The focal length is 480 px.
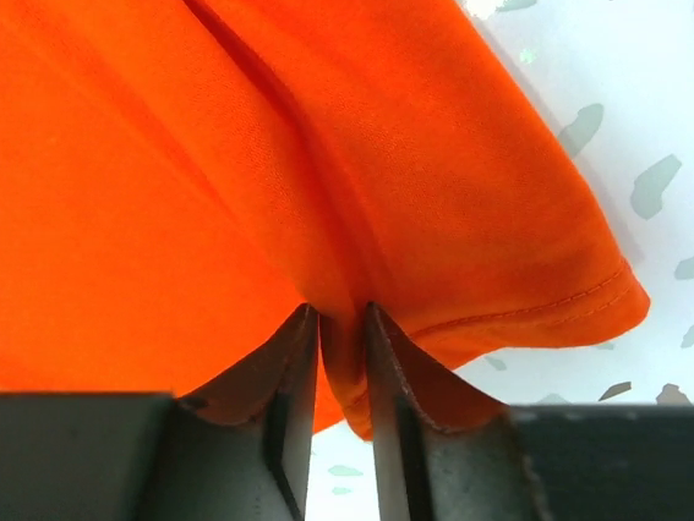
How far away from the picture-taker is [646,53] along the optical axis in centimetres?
11.0

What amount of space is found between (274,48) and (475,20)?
0.047 metres

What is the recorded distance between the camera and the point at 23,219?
151mm

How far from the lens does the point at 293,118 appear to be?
125 mm

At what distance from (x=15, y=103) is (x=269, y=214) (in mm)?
75

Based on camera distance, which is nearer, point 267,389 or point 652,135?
point 267,389

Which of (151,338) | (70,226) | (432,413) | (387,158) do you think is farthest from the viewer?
(151,338)

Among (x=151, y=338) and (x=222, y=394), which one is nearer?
(x=222, y=394)

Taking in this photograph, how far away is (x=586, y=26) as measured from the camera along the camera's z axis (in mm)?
108

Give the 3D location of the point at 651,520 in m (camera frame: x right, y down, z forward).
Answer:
(0.019, 0.016, 0.029)

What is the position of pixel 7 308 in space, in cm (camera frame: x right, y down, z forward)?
(-12.5, 1.8, 17.4)

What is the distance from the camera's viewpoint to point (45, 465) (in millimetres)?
31

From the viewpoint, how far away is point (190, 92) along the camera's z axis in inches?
4.62

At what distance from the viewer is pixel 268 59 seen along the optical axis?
11.6 cm

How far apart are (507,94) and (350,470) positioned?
0.560ft

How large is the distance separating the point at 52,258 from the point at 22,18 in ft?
0.250

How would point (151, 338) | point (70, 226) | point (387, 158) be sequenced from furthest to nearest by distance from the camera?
1. point (151, 338)
2. point (70, 226)
3. point (387, 158)

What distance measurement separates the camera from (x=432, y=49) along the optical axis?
0.110 metres

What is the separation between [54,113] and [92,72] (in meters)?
0.019

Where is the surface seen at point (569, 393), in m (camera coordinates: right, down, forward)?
(0.081, 0.048, 0.175)

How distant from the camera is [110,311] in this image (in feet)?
0.562

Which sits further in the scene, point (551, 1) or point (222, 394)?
point (551, 1)

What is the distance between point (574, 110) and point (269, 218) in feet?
0.273
